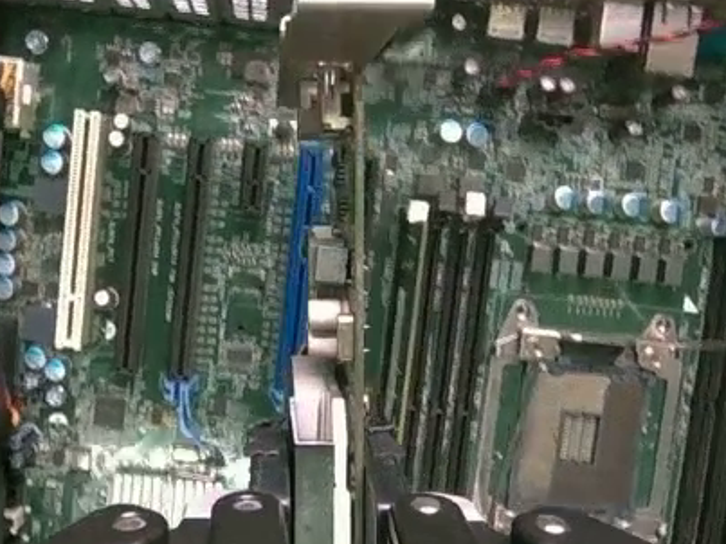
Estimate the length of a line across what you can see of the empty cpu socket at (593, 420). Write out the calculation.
True size ≈ 7.8 cm
Endpoints: (488, 411), (680, 428)
Size in pixels = √((680 - 488)² + (428 - 411)²) = 193 px
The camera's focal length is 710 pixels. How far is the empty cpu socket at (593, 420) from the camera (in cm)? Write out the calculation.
Depth = focal length · true size / size in pixels = 710 · 7.8 / 193 = 28.7 cm
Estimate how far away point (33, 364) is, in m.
0.262
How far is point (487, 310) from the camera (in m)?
0.272
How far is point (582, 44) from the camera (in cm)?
25.6
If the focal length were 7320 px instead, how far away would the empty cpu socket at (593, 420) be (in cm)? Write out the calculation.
Depth = focal length · true size / size in pixels = 7320 · 7.8 / 193 = 295.8 cm
